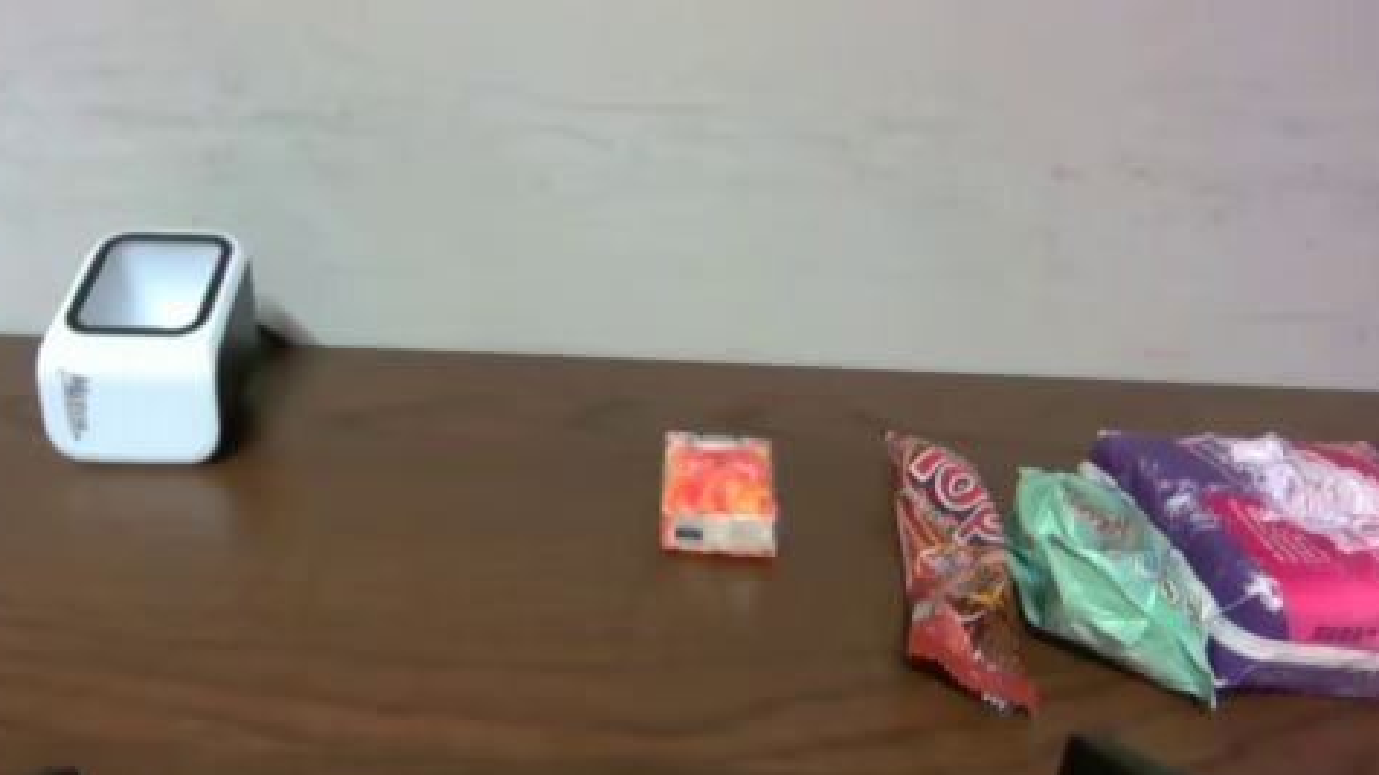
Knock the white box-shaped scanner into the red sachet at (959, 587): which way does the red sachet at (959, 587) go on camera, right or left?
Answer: right
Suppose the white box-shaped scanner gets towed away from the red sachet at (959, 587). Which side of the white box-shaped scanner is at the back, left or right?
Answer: right
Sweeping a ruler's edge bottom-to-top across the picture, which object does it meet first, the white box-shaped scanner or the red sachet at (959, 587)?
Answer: the red sachet
